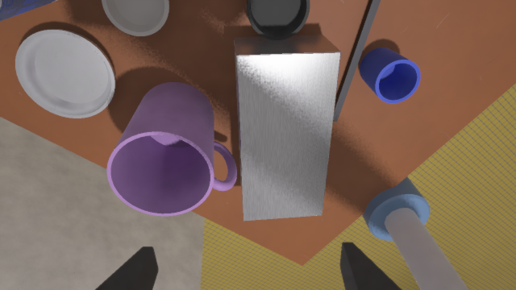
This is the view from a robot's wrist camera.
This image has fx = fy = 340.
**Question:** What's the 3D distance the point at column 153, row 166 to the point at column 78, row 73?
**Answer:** 0.12 m.

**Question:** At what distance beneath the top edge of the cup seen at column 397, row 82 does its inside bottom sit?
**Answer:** 0.05 m.

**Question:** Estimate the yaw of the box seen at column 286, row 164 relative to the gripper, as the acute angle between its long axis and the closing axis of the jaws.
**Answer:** 88 deg.

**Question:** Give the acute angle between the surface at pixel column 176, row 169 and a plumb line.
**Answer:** 1 deg.

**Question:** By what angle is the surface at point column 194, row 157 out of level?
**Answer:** 89 deg.

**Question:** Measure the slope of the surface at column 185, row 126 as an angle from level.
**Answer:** 89 deg.

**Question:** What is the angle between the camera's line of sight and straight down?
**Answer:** 31 deg.

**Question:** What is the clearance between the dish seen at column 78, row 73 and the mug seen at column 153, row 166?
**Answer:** 0.03 m.

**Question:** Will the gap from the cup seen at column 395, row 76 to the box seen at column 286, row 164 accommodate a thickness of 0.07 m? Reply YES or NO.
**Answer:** NO.

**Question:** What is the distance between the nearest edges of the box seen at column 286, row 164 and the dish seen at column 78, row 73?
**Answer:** 0.12 m.

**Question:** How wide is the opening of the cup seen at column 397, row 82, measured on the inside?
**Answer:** 0.04 m.

